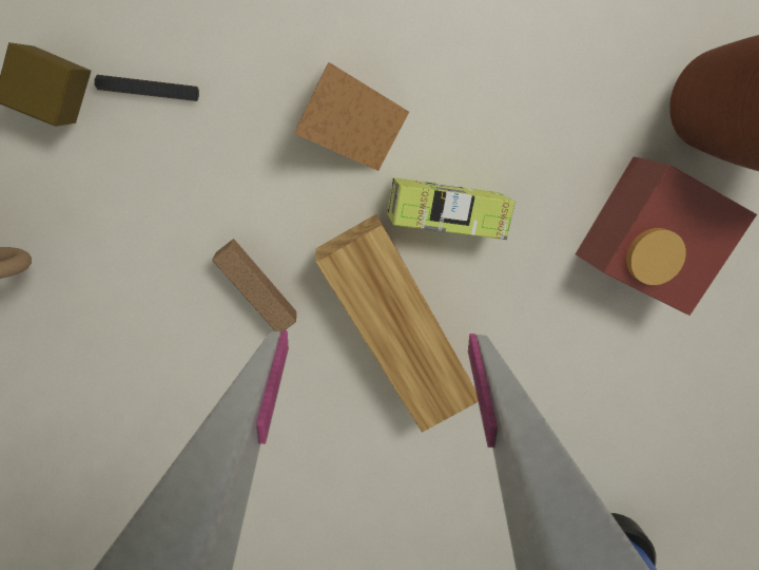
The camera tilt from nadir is 19 degrees.
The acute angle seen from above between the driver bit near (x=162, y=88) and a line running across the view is 7 degrees.
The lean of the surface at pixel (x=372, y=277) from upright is 90 degrees.
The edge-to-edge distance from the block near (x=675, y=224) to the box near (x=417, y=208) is 2.6 in.
